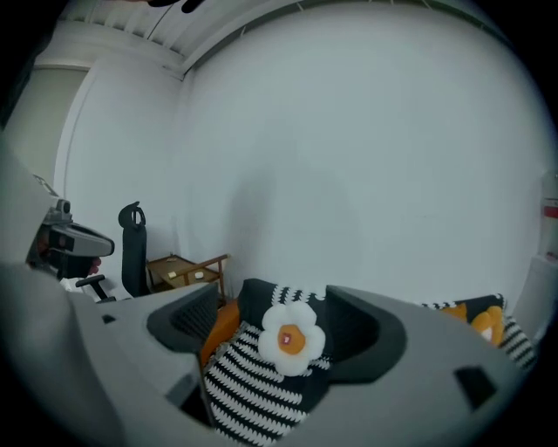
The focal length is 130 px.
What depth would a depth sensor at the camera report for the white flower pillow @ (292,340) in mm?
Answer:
Maybe 443 millimeters.
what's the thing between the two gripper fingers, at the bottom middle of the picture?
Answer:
a striped pillow with a flower on it
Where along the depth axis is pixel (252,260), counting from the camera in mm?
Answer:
Pixel (252,260) sits about 739 millimeters away.
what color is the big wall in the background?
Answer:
the wall is white.
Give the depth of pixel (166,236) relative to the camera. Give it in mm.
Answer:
Roughly 1007 millimeters from the viewpoint.
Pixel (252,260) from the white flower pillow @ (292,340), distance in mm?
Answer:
Just about 447 millimeters.
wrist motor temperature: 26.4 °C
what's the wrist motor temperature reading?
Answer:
the wrist motor is at 26.4 °C.
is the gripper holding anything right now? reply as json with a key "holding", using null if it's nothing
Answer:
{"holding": null}
